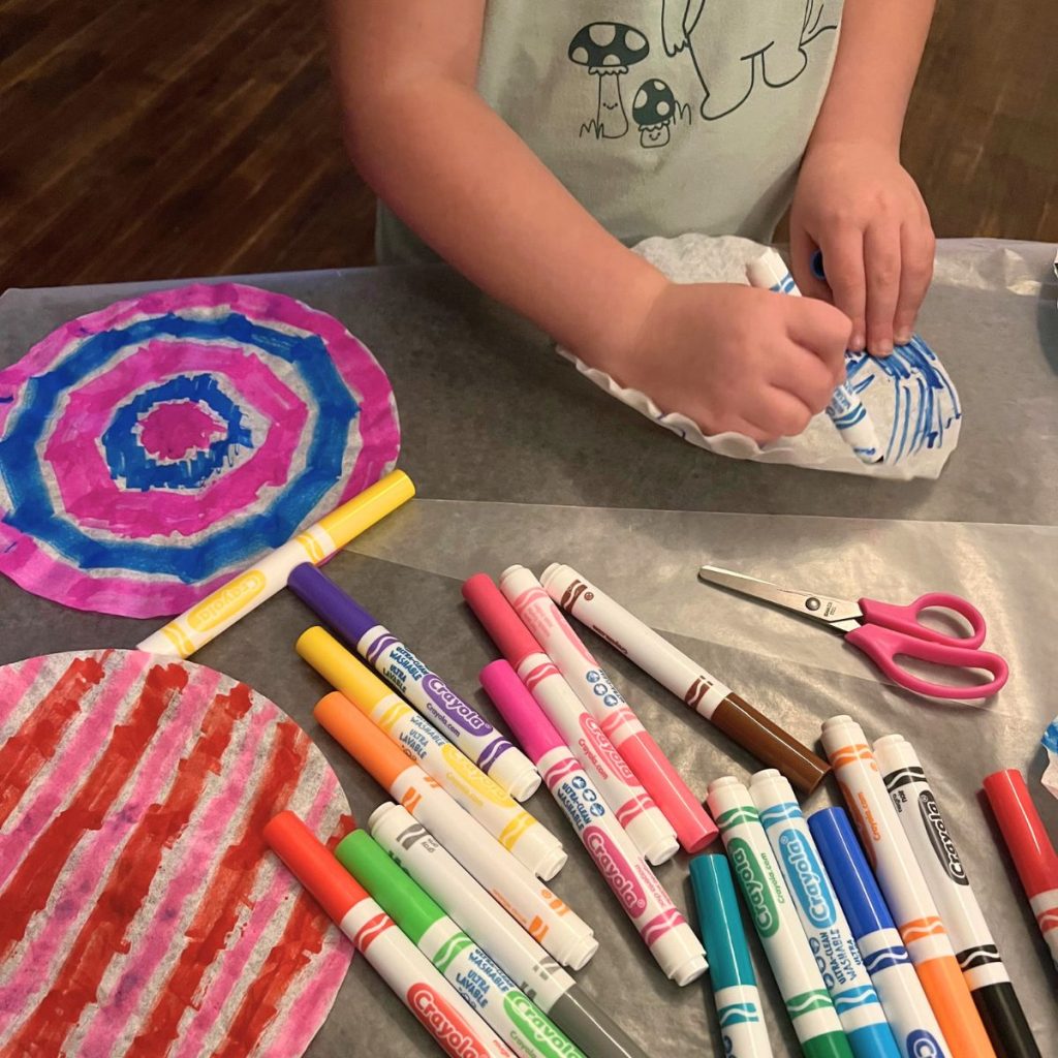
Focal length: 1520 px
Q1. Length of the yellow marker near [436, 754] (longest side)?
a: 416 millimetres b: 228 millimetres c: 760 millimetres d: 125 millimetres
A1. d: 125 millimetres

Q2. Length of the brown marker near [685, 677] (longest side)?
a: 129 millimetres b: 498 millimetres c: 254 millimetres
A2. a: 129 millimetres

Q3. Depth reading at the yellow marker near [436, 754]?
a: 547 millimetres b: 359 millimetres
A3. a: 547 millimetres

